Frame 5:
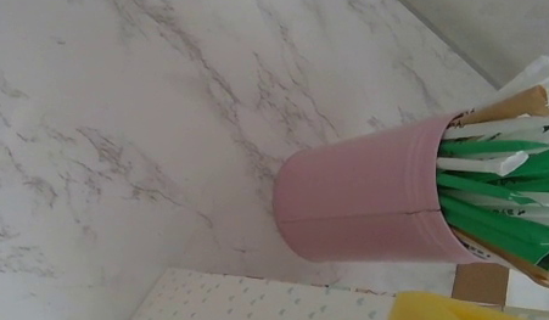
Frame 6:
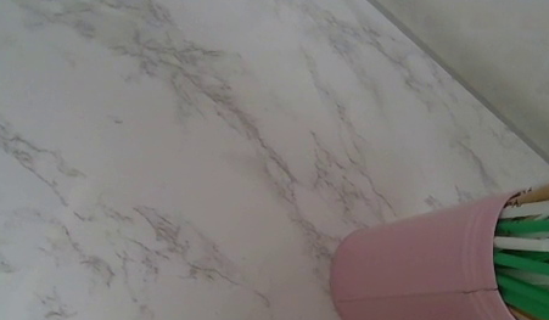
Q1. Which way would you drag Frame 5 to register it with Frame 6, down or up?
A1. down

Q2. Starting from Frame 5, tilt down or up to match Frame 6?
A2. up

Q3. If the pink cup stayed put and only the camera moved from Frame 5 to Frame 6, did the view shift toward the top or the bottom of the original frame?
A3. the top

